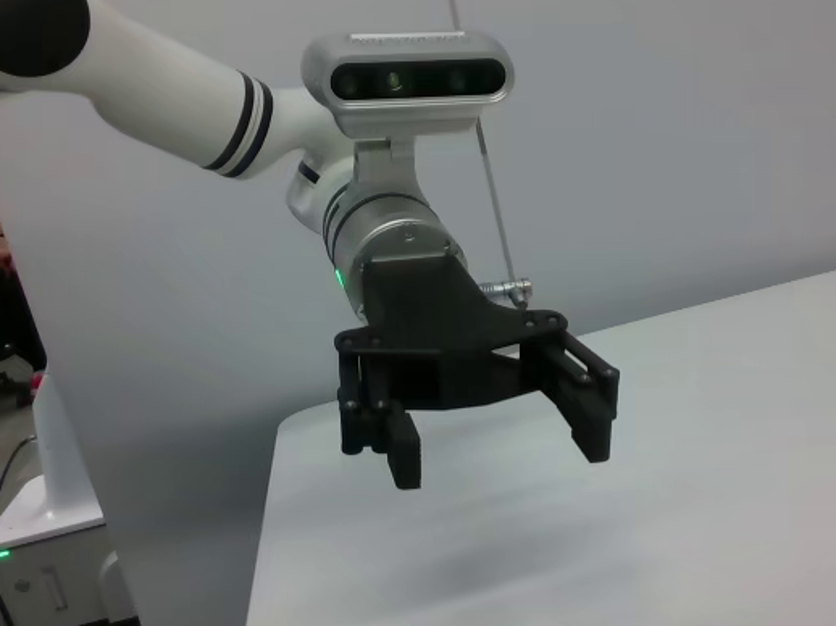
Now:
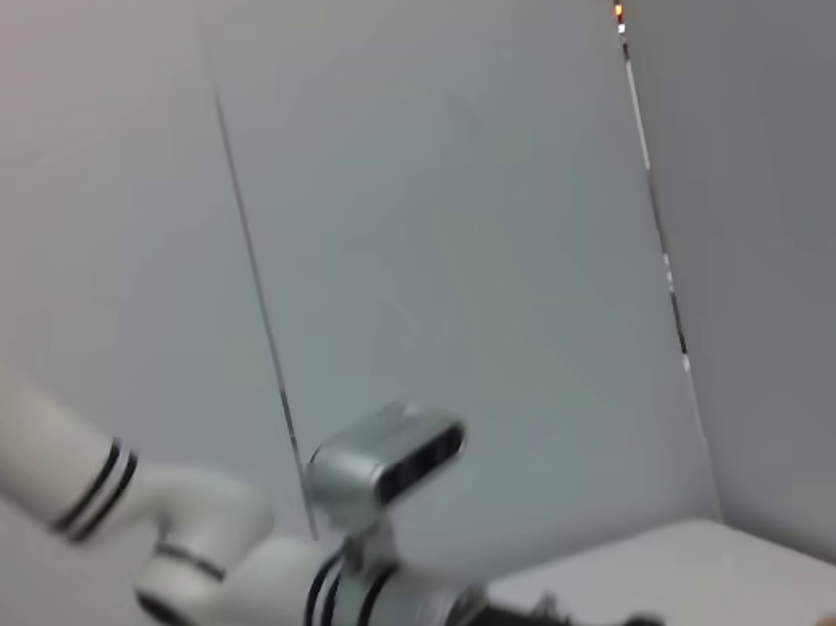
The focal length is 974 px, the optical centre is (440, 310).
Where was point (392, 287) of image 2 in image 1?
out of view
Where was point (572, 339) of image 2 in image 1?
[815, 38]
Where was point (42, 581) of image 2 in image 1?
[238, 292]
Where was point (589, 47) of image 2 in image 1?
out of view
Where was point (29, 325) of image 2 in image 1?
[206, 22]
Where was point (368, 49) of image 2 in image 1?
out of view
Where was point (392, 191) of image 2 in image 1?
out of view
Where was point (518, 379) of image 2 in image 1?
[746, 88]
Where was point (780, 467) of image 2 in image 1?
out of view
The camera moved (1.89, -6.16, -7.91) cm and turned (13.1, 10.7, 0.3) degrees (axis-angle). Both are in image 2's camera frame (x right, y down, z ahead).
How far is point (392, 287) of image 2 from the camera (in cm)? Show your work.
In image 1: out of view, so can't triangulate
Depth ≈ 94.6 cm
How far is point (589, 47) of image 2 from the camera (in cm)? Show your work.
In image 1: out of view, so can't triangulate
Depth ≈ 100.6 cm
